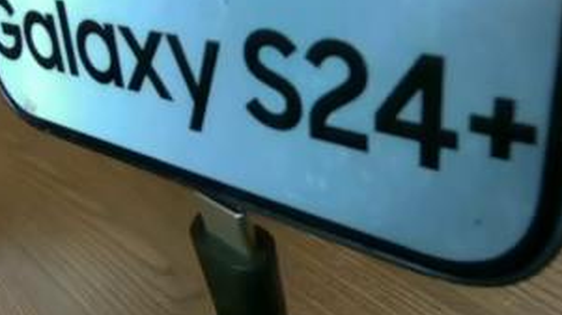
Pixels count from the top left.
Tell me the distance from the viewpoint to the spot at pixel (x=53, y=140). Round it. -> 24 inches
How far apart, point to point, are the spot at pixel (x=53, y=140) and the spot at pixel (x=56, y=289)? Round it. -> 6 inches
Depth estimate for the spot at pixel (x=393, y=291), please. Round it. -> 14 inches
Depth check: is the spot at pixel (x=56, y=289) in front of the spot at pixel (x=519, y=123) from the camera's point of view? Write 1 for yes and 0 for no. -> 0
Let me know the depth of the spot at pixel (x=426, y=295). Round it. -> 14 inches
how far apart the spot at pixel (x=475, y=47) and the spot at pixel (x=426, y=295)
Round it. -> 13 inches
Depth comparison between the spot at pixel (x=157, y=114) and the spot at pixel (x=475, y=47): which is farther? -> The spot at pixel (x=157, y=114)
